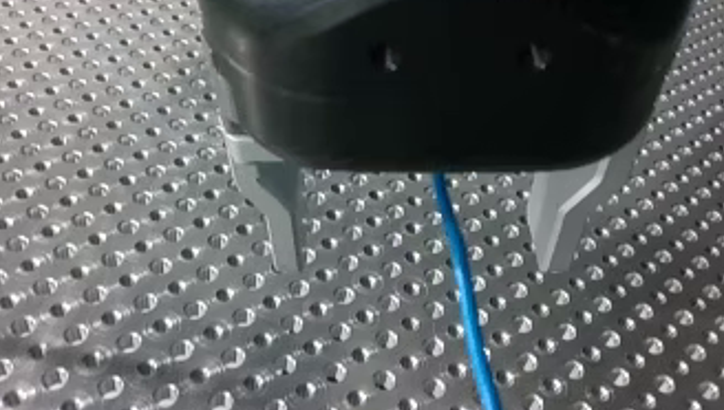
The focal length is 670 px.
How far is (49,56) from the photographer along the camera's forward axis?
1.286 ft

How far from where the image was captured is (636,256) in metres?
0.34

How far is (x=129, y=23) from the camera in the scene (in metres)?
0.43

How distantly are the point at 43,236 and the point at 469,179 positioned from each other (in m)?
0.21

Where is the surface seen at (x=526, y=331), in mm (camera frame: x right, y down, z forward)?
(74, 57, 299)

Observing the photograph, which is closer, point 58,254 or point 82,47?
point 58,254

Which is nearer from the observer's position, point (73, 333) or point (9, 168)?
point (73, 333)

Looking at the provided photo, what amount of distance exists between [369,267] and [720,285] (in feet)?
0.58

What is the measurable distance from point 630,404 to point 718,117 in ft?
0.87

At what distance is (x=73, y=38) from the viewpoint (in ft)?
1.34

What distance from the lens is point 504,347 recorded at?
11.24 inches

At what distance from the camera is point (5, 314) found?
10.32 inches

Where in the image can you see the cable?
[475, 351]

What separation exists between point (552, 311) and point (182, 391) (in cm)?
16.5

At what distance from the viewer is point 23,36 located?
403 millimetres

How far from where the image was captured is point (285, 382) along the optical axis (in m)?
0.26

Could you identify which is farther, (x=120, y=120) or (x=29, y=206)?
(x=120, y=120)

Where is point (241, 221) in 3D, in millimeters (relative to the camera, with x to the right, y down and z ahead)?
(-57, 8, 318)
